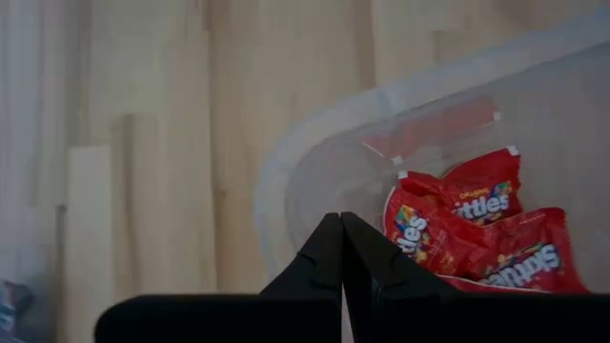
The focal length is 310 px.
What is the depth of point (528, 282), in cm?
19.0
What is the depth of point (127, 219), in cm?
26.2
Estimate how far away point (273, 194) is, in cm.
24.8
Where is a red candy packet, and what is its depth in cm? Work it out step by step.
Pixel: (475, 191)
Edges: (459, 166), (472, 221)
Span in pixels = √((472 - 459)² + (221 - 166)²) = 57 px
Physical span ≈ 4.0 cm
Distance from the camera = focal length · physical span / span in pixels = 310 · 4.0 / 57 = 21.8 cm
